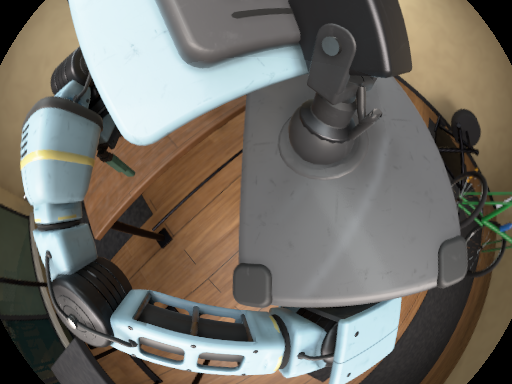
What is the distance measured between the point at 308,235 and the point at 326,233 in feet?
0.05

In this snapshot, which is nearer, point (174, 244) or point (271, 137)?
point (271, 137)

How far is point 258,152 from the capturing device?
0.20 m

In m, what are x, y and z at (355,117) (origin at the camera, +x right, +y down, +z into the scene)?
(0.111, -0.083, 0.157)

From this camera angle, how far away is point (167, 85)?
77 millimetres

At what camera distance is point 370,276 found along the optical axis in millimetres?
109

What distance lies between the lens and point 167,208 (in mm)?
1468

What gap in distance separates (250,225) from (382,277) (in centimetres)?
13.5

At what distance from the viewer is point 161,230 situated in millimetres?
1364

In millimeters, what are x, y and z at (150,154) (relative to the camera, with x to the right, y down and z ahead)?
(-538, -191, 750)

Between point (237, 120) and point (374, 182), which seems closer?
point (374, 182)

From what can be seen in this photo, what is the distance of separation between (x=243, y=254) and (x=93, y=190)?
3.524 ft

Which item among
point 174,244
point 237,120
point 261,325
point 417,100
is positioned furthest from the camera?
point 417,100

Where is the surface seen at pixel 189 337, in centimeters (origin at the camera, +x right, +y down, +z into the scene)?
(-6.4, 13.9, 11.4)

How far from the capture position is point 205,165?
1.62 m

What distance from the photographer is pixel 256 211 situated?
174 mm

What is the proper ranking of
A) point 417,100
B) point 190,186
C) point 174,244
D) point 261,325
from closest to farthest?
point 261,325 < point 174,244 < point 190,186 < point 417,100

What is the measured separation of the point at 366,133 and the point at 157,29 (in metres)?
0.20

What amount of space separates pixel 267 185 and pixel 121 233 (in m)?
1.88

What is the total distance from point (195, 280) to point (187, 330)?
1333 mm

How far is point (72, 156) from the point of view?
0.10 metres

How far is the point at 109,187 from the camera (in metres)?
0.69

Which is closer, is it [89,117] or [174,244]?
[89,117]
